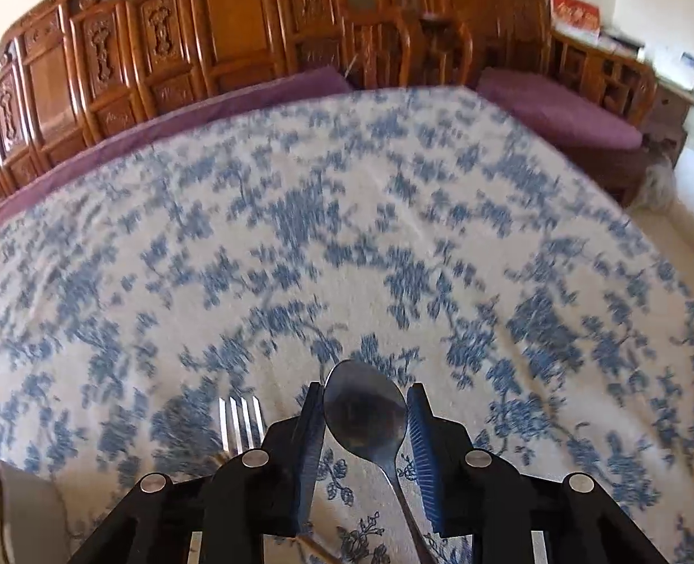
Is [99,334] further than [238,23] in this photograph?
No

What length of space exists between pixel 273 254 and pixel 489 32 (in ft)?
4.180

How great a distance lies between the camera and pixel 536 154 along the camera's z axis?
0.352 meters

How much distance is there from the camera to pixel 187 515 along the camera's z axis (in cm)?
6.1

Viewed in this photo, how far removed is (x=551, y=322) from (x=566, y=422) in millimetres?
71

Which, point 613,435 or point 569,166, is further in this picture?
point 569,166

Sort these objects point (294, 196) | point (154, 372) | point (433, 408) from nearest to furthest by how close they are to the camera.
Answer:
1. point (433, 408)
2. point (154, 372)
3. point (294, 196)

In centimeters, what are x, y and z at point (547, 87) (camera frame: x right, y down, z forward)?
(64.0, -65.9, 86.5)

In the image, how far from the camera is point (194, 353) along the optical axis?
20.7 cm

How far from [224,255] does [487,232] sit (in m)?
0.211

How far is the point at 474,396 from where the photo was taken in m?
0.175

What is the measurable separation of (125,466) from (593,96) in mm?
1418

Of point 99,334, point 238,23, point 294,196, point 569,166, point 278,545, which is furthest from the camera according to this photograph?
point 238,23

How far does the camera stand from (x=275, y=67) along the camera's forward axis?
93.9cm

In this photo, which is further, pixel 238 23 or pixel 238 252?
pixel 238 23

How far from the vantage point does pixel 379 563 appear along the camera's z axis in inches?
4.78

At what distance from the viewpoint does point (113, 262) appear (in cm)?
27.7

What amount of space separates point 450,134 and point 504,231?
185 mm

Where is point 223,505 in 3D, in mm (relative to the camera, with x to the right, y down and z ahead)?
(-28, 48, 61)

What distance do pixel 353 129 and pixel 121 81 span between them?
996 millimetres

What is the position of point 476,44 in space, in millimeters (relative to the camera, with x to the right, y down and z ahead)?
(237, -463, 515)

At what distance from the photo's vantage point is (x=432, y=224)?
0.888 feet

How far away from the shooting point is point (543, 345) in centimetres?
19.0
